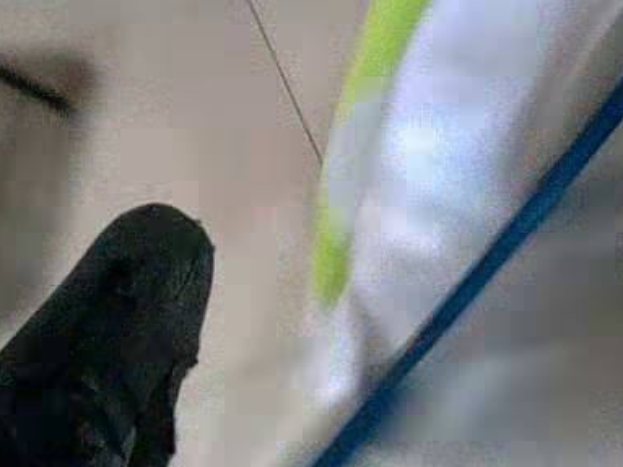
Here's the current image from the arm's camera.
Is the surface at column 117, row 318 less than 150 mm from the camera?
Yep
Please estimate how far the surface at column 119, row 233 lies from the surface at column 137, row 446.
Approx. 28 mm
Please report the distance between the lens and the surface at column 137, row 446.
Approx. 75 mm
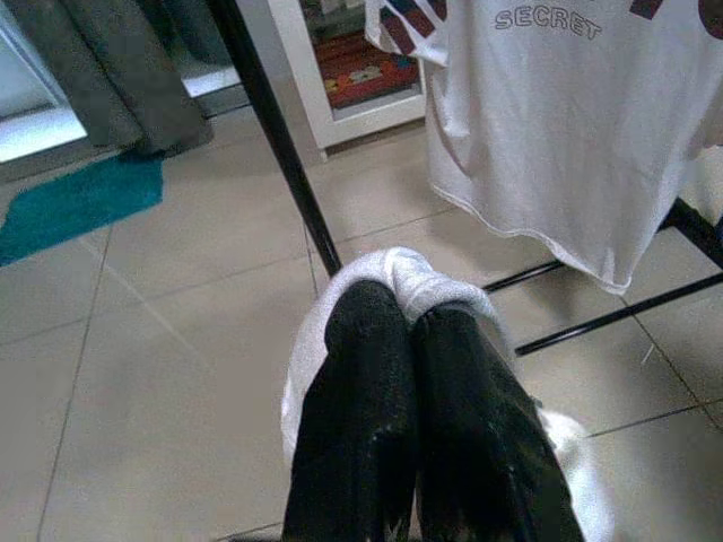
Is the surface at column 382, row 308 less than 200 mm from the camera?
Yep
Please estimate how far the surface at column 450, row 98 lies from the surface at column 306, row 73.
Approx. 626 mm
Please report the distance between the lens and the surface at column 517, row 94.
Approx. 487 mm
